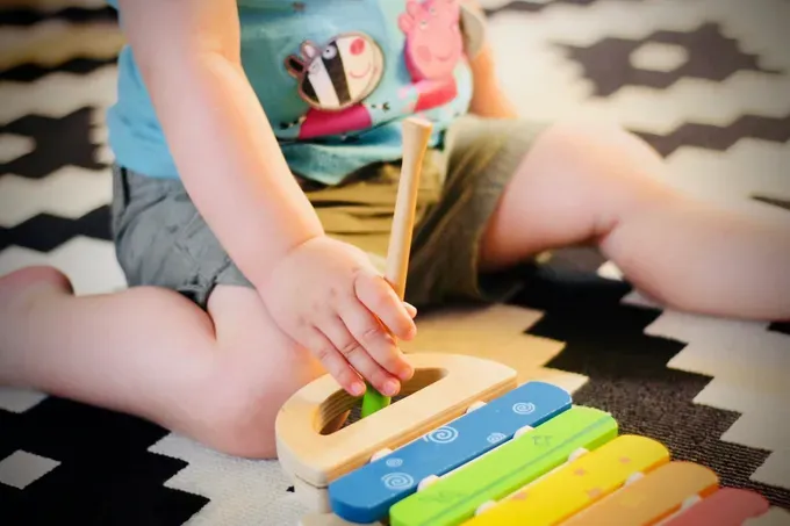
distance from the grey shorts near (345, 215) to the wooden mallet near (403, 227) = 0.21 m
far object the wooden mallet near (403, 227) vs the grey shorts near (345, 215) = the grey shorts
